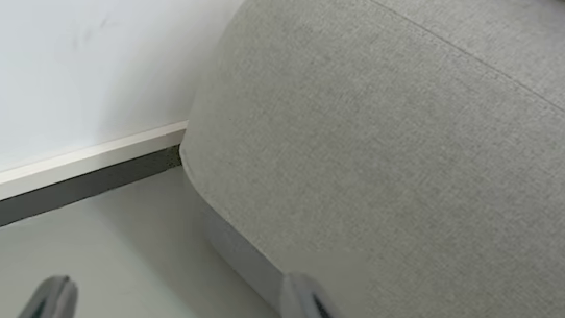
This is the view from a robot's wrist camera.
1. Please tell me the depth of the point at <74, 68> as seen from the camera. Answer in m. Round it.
0.48
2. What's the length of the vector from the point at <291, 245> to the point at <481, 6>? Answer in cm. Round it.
22
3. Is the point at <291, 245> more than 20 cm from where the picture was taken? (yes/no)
yes
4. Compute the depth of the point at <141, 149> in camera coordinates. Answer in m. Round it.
0.61
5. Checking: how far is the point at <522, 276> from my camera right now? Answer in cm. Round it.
34
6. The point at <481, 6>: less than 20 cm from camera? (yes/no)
no
